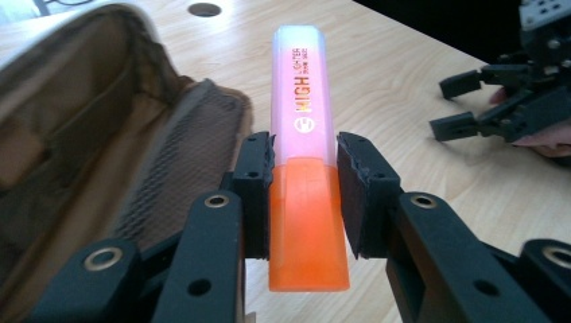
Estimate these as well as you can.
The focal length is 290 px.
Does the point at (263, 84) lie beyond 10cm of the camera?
yes
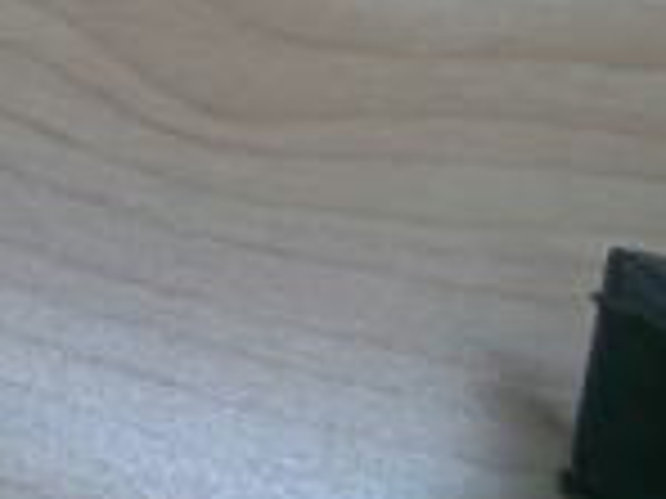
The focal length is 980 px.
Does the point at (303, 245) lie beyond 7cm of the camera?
yes
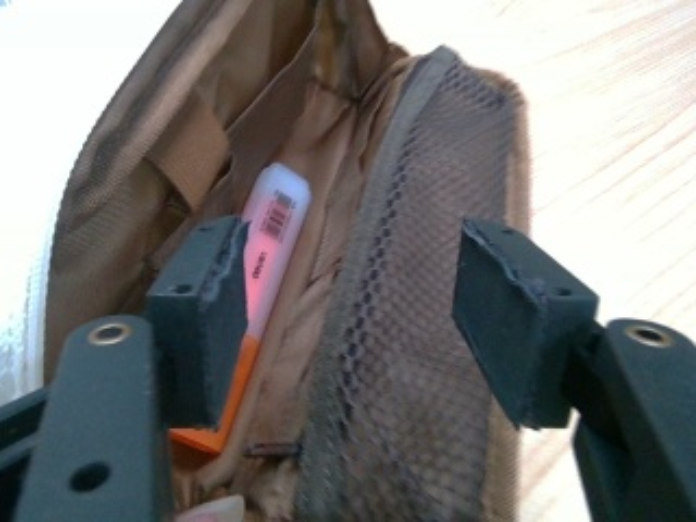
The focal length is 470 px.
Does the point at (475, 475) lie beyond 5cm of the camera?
yes
